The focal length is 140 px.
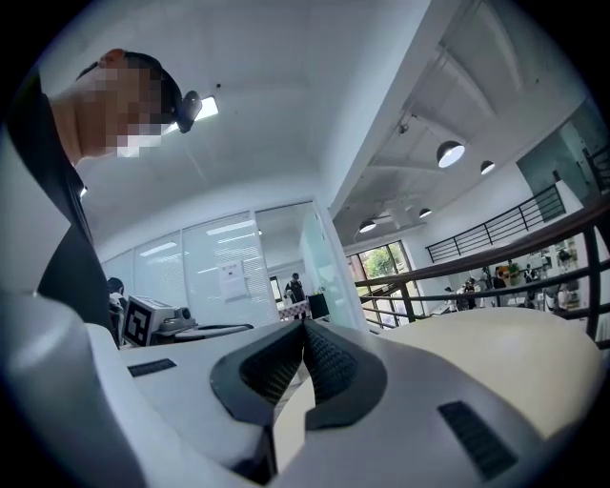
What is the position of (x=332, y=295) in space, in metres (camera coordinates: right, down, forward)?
(0.425, 0.804, 2.216)

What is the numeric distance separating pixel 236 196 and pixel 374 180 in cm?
379.9

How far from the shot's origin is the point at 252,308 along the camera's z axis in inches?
62.53

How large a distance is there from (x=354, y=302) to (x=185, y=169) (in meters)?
3.54

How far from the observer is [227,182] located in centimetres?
203.2

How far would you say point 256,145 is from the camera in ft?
7.03

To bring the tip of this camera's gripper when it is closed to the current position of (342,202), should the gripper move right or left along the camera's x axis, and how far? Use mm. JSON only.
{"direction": "right", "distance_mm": 549}

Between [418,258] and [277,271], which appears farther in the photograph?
[418,258]

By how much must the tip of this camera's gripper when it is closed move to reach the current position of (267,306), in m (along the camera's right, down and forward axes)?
(-0.450, 0.673, 1.513)

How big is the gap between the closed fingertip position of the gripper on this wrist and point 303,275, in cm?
428.4

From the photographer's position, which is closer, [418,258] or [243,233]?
[243,233]

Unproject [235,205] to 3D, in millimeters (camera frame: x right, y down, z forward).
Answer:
(-1015, -589, 1939)

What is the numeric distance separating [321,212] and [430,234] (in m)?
6.57

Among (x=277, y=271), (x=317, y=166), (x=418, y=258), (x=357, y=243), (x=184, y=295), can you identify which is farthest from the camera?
(x=418, y=258)

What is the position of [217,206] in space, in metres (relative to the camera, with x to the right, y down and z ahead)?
(-1.302, -0.585, 1.907)

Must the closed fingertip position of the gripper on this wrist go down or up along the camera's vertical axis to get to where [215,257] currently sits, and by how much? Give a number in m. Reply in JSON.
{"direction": "down", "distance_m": 0.103}

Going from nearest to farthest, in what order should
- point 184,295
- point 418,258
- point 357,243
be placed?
point 184,295
point 357,243
point 418,258

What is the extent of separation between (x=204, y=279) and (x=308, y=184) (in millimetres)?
2008

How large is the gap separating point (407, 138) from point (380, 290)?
5174 millimetres

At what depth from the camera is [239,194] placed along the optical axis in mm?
1993

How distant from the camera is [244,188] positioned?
6.667ft

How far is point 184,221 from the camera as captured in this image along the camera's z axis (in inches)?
70.09

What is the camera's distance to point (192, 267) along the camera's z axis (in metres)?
1.61

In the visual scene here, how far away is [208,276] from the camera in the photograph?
1.61 metres

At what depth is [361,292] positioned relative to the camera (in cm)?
521.5

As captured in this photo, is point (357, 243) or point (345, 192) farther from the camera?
point (357, 243)

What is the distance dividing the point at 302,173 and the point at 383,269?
5.41 meters
